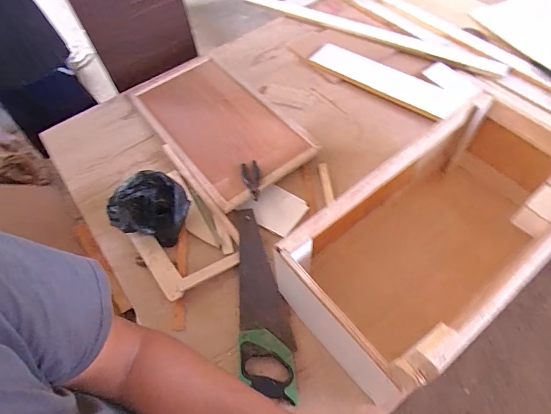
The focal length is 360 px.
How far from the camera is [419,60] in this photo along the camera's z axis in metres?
1.190

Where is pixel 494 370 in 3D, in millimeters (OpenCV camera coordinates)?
(790, 590, 1305)

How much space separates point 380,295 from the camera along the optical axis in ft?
2.622

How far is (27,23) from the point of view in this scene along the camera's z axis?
46.05 inches

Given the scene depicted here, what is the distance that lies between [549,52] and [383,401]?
1.276 m

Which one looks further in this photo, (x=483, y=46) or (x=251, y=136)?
(x=483, y=46)

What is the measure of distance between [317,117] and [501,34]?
0.799 meters

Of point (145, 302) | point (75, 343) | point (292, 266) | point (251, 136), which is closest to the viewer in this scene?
point (75, 343)

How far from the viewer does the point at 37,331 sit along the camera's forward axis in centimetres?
29.1

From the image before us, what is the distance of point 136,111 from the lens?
111.3 cm

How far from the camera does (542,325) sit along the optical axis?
4.494ft

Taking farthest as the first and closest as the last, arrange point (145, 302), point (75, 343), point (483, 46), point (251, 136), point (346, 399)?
point (483, 46) → point (251, 136) → point (145, 302) → point (346, 399) → point (75, 343)

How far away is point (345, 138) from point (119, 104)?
0.716 m

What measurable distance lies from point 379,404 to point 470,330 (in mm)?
337

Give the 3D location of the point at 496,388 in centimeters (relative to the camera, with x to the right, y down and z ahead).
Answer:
(78.3, 64.1, 128.0)

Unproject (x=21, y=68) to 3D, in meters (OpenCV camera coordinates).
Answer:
(-0.858, -0.469, 1.225)

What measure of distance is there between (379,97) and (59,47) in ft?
3.613

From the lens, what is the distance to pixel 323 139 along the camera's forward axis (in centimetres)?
105.7

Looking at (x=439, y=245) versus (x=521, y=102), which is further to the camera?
(x=521, y=102)

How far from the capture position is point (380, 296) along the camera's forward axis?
0.799m

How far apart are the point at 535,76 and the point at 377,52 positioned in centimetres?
46.9

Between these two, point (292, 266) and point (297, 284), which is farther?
point (297, 284)

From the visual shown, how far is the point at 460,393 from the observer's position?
51.21 inches
